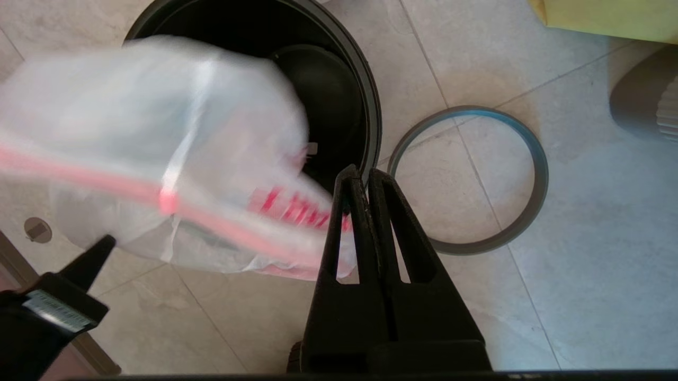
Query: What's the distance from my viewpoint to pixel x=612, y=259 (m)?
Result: I'd estimate 0.579 metres.
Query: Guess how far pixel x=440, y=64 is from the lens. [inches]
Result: I'd estimate 20.2 inches.
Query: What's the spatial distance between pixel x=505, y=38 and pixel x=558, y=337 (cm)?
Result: Close to 55.4 centimetres.
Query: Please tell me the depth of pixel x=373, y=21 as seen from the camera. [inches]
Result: It's about 19.9 inches away.
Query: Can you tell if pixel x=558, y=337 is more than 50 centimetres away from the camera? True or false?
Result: true
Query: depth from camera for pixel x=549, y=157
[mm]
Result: Roughly 538 millimetres from the viewpoint.
